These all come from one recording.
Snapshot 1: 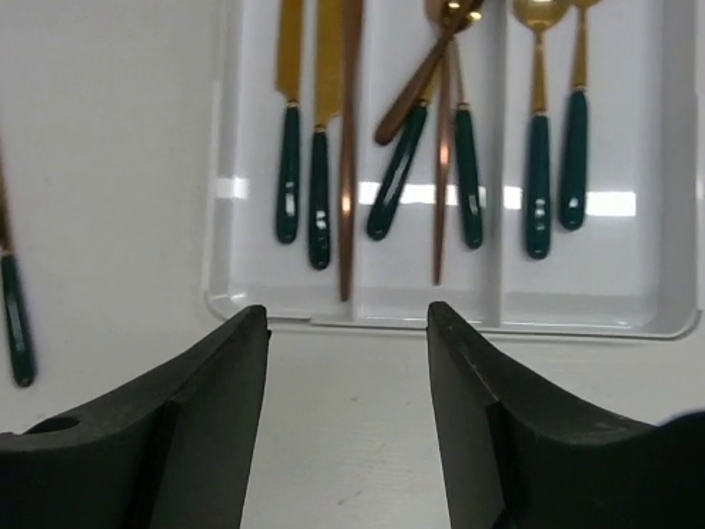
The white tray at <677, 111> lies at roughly 12.6 inches from the camera.
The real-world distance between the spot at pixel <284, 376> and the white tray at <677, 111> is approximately 11.1 inches.
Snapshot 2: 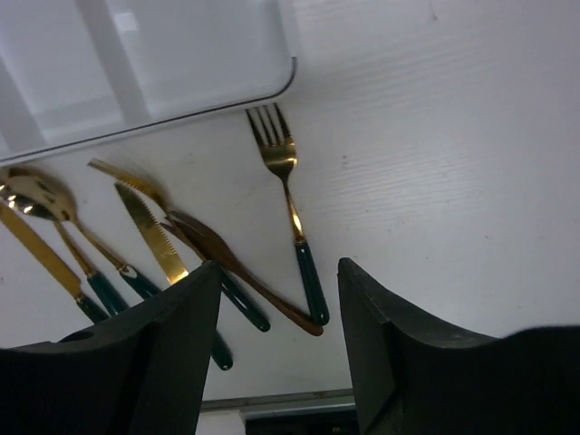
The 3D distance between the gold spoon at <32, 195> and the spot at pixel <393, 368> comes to 11.1 inches.
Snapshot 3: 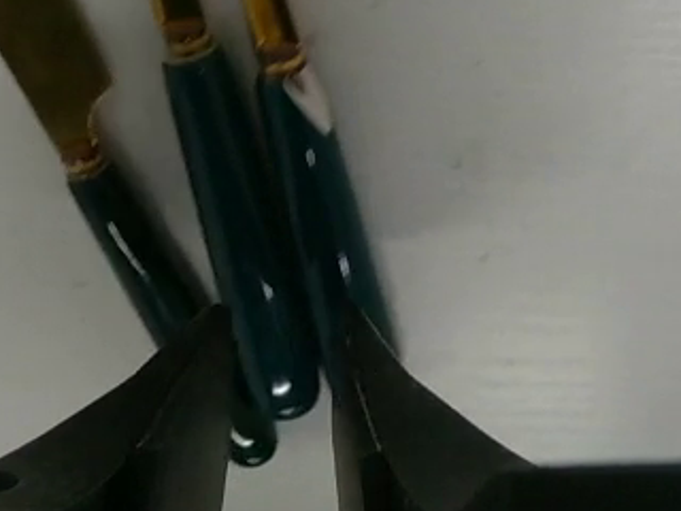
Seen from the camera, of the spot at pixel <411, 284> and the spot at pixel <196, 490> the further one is the spot at pixel <411, 284>.
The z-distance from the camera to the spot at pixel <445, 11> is 5.2 inches.
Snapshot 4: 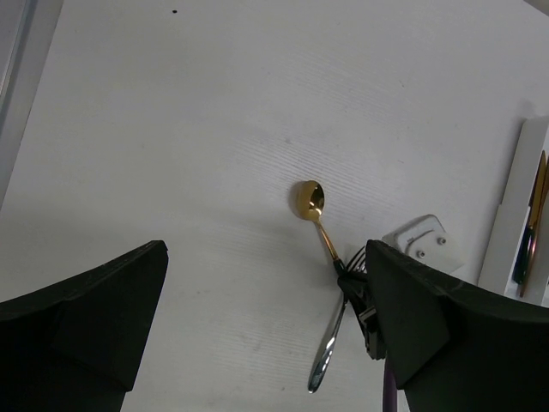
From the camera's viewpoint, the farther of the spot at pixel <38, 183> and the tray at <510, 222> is the tray at <510, 222>.
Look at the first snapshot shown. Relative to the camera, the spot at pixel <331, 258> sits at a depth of 13.3 inches.
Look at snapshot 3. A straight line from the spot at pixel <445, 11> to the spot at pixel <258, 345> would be 2.9 inches long.
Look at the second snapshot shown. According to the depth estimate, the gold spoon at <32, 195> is 10.0 inches from the camera.
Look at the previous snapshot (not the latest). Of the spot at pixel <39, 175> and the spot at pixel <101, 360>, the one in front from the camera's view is the spot at pixel <39, 175>.
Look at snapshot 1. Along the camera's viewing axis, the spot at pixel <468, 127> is 12.9 inches out.
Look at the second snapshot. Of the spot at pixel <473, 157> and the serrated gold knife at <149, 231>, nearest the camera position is the spot at pixel <473, 157>.
